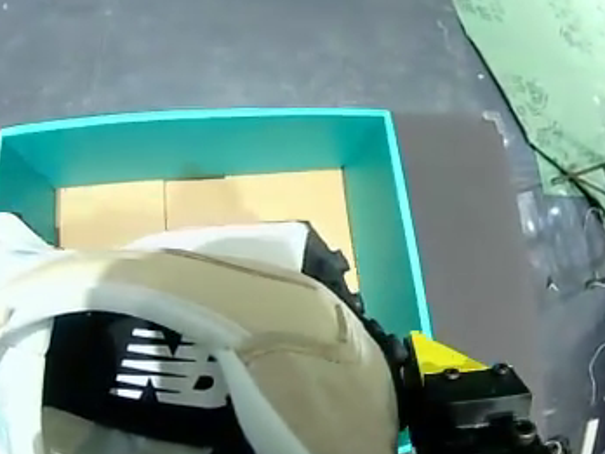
What's the distance to the spot at pixel (572, 367) from the camera position? Roughly is fine. Tell me briefly.
Roughly 4 feet from the viewpoint.

What's the depth to the spot at pixel (315, 61)? Roughly is fine. Answer in a sentence.
That's 4 feet.

Which is closer to the camera if you compare the spot at pixel (152, 200) and the spot at pixel (456, 25)? Answer in a sentence.
Pretty sure it's the spot at pixel (152, 200).

Of the spot at pixel (449, 267) and the spot at pixel (292, 80), which one is farther from the camera? Answer in a sentence.
The spot at pixel (292, 80) is the farther one.

how about the spot at pixel (371, 307), is it farther than 0.58 feet from the camera
yes

